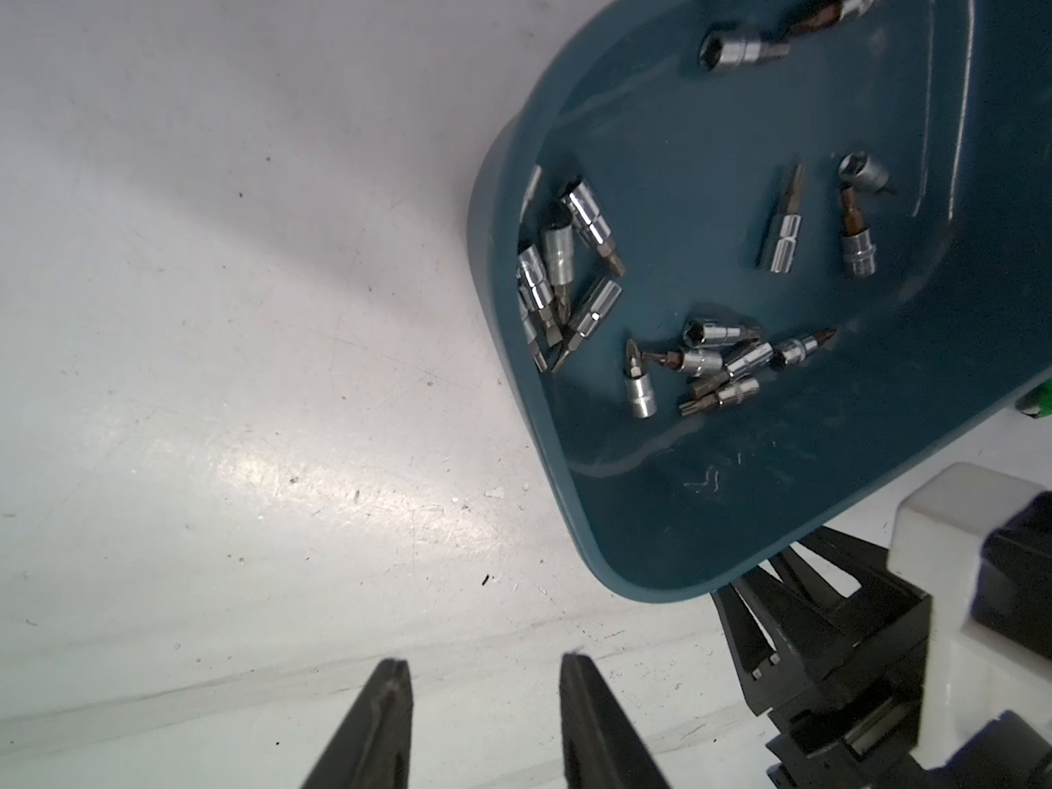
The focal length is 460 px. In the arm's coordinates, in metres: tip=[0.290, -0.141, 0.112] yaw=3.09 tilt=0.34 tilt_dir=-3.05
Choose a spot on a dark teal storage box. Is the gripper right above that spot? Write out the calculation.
Dark teal storage box: at (959, 87)
Where the gripper would land: (375, 446)
Gap right in the picture ≈ 0.249 m
Gap up in the picture ≈ 0.119 m
Picture right, in the arm's axes = (cos(yaw), sin(yaw)) = (cos(3.09), sin(3.09)) = (-0.999, 0.052)
Picture up, in the arm's axes = (-sin(yaw), cos(yaw)) = (-0.052, -0.999)
Move = gap right × picture right + gap up × picture up = 0.249 × (-0.999, 0.052) + 0.119 × (-0.052, -0.999) = (-0.255, -0.106) m
New position = tip + move = (0.290, -0.141) + (-0.255, -0.106) = (0.035, -0.247) m
Length of the move = √((-0.255)² + (-0.106)²) = 0.276 m
Lined up (within 0.02 m)? 0.276 ≥ 0.02, so no
